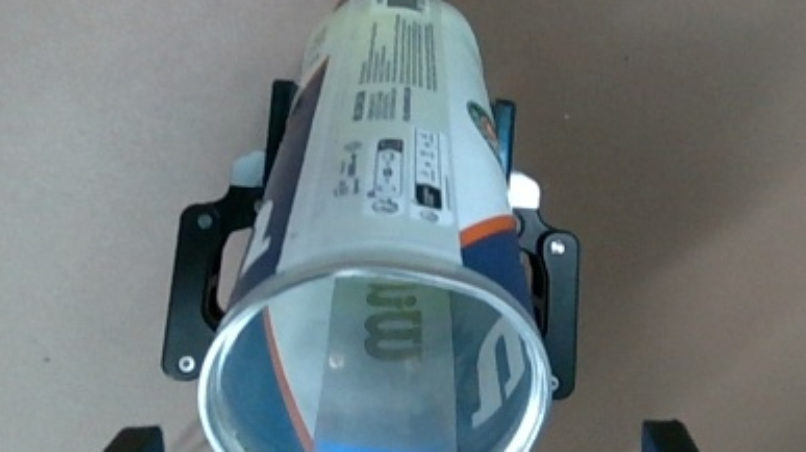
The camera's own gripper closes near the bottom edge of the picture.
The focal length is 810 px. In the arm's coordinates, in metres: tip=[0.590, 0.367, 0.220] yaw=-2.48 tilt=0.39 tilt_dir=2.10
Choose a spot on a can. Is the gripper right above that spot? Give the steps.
Can: at (419, 415)
Going straight down, the gripper lands at: (425, 283)
Error right in the image ≈ -0.001 m
Error up in the image ≈ -0.022 m
Image right, in the arm's axes = (cos(yaw), sin(yaw)) = (cos(-2.48), sin(-2.48)) = (-0.789, -0.614)
Image up, in the arm's axes = (-sin(yaw), cos(yaw)) = (0.614, -0.789)
Move = error right * image right + error up * image up = -0.001 * (-0.789, -0.614) + (-0.022) * (0.614, -0.789) = (-0.013, 0.018) m
New position = tip + move = (0.590, 0.367) + (-0.013, 0.018) = (0.577, 0.385) m
Length of the move = sqrt((-0.013)^2 + 0.018^2) = 0.022 m
Lined up (within 0.02 m)? 0.022 >= 0.02, so no
